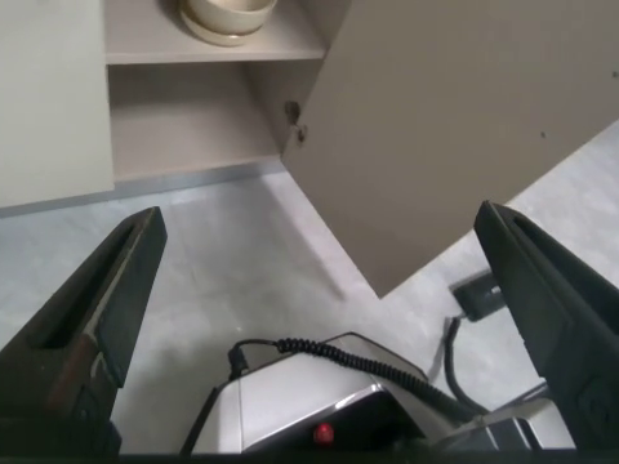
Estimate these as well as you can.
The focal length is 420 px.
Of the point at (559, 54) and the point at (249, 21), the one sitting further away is the point at (249, 21).
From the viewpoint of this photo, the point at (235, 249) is 0.95 m away.
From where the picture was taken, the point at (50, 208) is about 0.82 m away.
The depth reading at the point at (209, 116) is 0.93 m.
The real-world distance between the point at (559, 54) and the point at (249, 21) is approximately 0.41 m.
